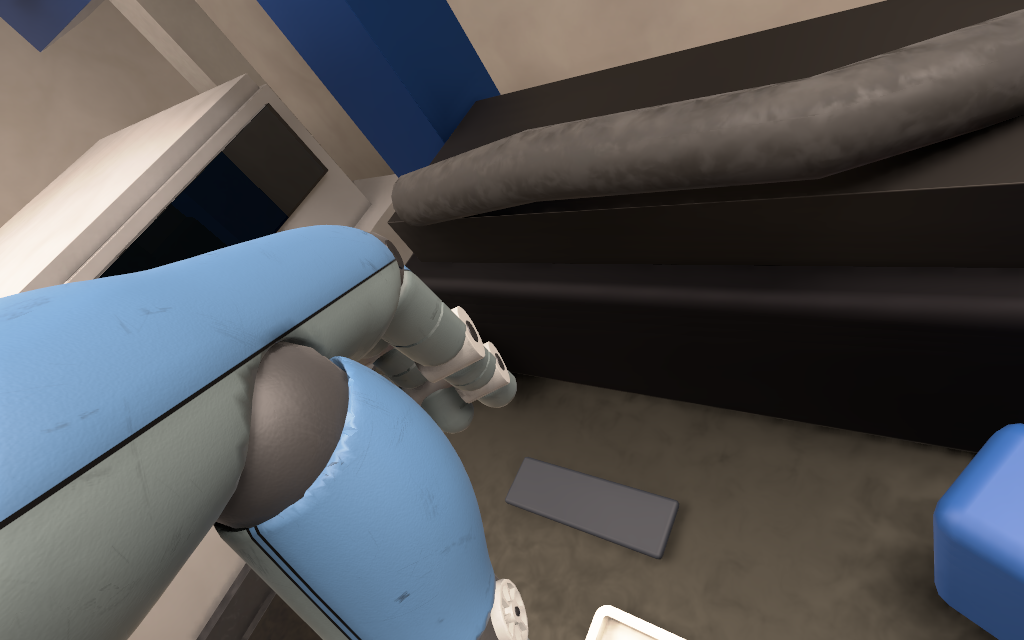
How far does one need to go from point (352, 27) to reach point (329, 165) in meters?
1.060

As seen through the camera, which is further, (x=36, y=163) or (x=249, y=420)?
(x=36, y=163)

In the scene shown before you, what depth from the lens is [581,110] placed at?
1110mm

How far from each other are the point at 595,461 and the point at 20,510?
117.4 centimetres

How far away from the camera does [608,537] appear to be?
1.044 meters

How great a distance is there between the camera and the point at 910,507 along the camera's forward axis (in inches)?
34.00

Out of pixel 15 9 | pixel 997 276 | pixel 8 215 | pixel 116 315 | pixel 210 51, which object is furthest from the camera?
pixel 8 215

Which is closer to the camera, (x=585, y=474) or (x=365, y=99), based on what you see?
(x=585, y=474)

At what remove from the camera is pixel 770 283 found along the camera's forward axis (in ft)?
2.627

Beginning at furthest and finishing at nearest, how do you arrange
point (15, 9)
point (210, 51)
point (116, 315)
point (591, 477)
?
point (210, 51)
point (15, 9)
point (591, 477)
point (116, 315)

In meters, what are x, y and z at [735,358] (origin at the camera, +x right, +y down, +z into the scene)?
(0.366, 0.063, 0.926)

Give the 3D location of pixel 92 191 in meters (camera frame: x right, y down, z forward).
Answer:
(-1.471, -0.451, 1.985)

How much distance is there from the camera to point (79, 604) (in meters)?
0.070

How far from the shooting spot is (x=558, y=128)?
0.807 metres

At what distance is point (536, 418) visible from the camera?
1.331 metres

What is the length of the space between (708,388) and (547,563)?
456 millimetres

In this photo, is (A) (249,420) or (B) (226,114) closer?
(A) (249,420)

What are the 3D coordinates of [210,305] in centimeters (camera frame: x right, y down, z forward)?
(-5.6, -0.3, 10.4)

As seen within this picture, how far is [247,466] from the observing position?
10.2 cm

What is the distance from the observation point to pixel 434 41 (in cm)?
129.5

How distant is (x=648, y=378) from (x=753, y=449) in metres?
0.227

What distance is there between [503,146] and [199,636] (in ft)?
6.046

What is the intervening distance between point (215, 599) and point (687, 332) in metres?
1.765
